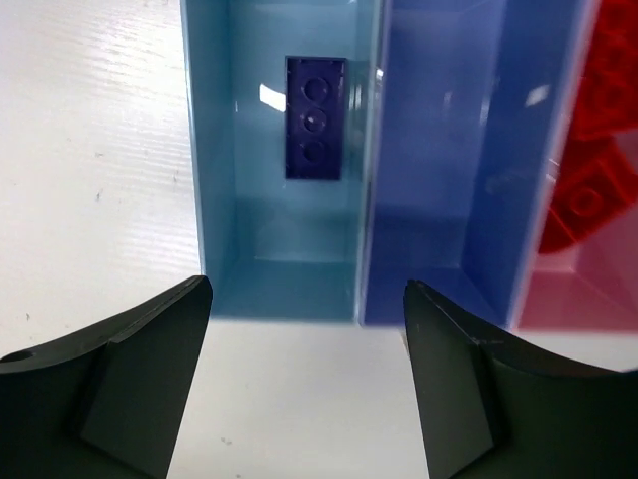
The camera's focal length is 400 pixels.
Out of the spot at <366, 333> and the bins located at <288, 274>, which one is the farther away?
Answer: The spot at <366, 333>.
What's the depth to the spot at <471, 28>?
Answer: About 20.7 cm.
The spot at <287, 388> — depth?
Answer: About 29.6 cm.
